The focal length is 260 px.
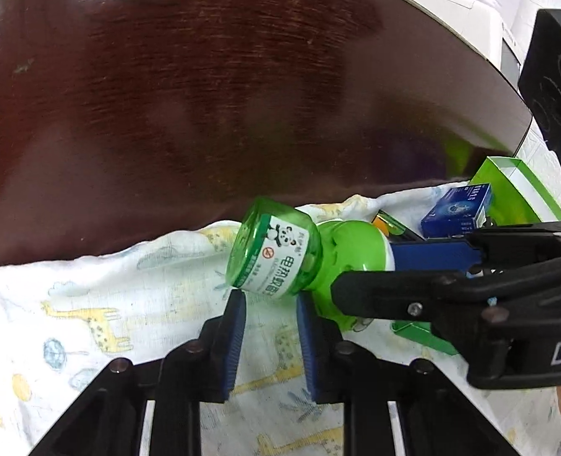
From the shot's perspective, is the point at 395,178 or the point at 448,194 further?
the point at 448,194

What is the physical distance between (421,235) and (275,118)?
0.177 meters

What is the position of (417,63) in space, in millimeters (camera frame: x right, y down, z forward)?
(84, -101, 118)

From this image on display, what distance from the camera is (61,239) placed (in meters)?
0.100

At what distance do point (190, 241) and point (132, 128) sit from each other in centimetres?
6.5

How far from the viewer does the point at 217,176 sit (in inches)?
4.91

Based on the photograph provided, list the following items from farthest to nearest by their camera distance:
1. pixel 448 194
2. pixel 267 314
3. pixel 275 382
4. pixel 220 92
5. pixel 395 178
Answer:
pixel 448 194, pixel 395 178, pixel 267 314, pixel 275 382, pixel 220 92

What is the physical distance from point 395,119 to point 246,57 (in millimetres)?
110

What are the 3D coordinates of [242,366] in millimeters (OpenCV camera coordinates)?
(-20, 73, 122)

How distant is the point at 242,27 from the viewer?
75 millimetres

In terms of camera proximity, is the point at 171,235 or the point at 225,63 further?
the point at 171,235

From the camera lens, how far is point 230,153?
0.118 metres

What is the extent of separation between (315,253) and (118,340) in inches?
4.65

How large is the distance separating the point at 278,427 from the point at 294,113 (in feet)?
0.521

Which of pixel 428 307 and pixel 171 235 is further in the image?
pixel 171 235

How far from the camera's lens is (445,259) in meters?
0.116

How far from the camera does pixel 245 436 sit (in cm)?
9.6

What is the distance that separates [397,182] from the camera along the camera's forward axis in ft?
0.680

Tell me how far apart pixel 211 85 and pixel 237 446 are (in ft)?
0.543

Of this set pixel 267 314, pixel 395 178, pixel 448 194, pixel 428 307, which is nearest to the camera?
pixel 428 307

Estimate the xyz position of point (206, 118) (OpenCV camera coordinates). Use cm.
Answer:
(-3.1, -4.7, 9.9)

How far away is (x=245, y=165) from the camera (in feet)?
0.419

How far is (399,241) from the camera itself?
0.195 metres
